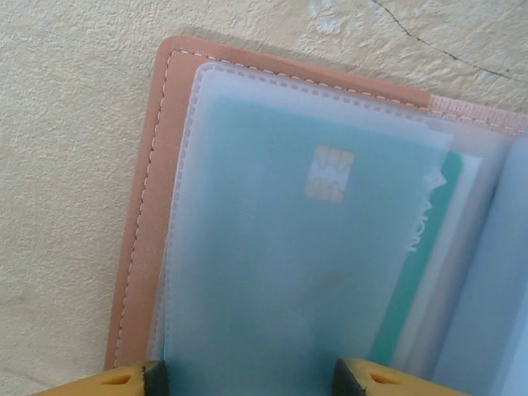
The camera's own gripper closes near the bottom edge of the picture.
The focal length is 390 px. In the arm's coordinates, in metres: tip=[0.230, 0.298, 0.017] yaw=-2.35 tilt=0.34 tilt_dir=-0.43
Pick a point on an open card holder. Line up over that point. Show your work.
Open card holder: at (145, 198)
Spot straight below the gripper: (252, 374)
Offset right in the image ≈ -0.027 m
Offset up in the image ≈ 0.043 m
Image right, in the arm's axes = (cos(yaw), sin(yaw)) = (cos(-2.35), sin(-2.35)) = (-0.703, -0.711)
Image up, in the arm's axes = (-sin(yaw), cos(yaw)) = (0.711, -0.703)
Move = offset right * image right + offset up * image up = -0.027 * (-0.703, -0.711) + 0.043 * (0.711, -0.703) = (0.050, -0.011) m
Target = tip + move = (0.230, 0.298) + (0.050, -0.011) = (0.280, 0.287) m
Distance to move = sqrt(0.050^2 + (-0.011)^2) = 0.051 m
Lined up before the move (within 0.02 m)? 0.051 >= 0.02, so no
